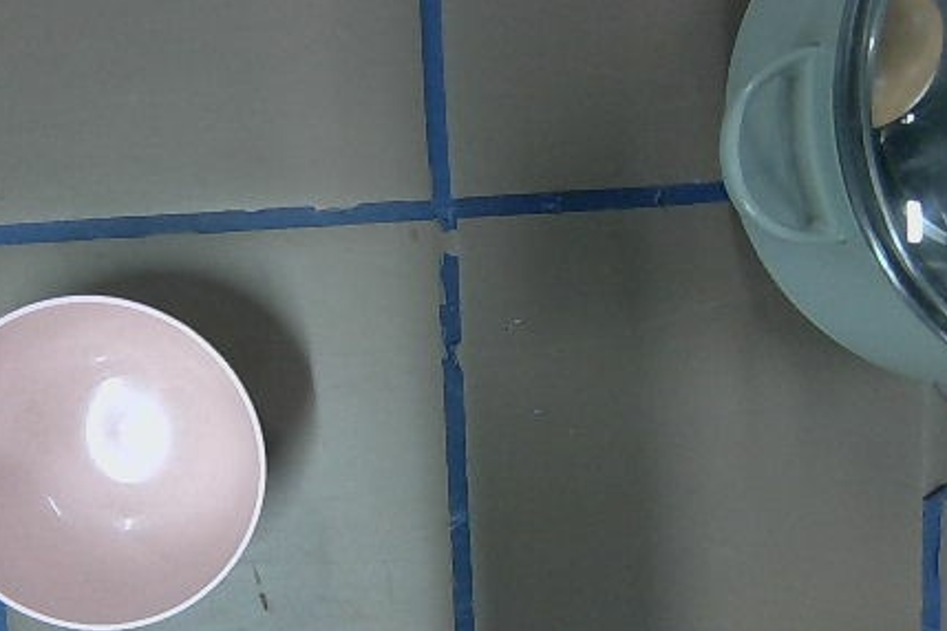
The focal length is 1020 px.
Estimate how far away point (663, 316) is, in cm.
49.9
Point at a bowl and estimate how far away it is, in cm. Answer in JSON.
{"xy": [98, 460], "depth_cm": 50.5}
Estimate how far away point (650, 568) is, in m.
0.517
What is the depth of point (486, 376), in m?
0.503
